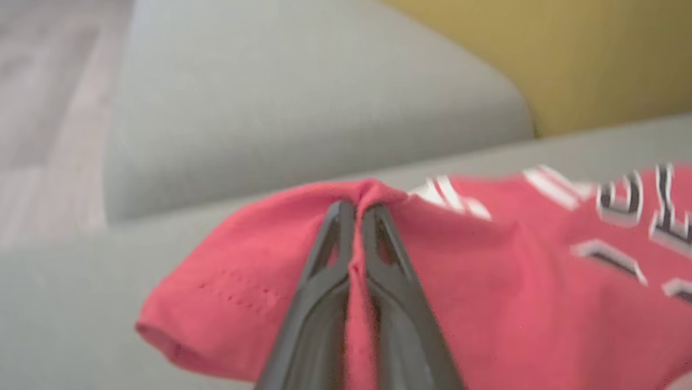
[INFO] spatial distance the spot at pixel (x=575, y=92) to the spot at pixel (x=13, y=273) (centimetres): 63
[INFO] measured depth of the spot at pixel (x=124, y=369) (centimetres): 19
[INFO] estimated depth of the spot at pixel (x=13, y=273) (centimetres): 25
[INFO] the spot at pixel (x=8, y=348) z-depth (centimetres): 21
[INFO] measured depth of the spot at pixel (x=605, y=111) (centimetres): 54
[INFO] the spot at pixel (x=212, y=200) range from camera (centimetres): 43
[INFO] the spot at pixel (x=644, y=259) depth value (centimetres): 19
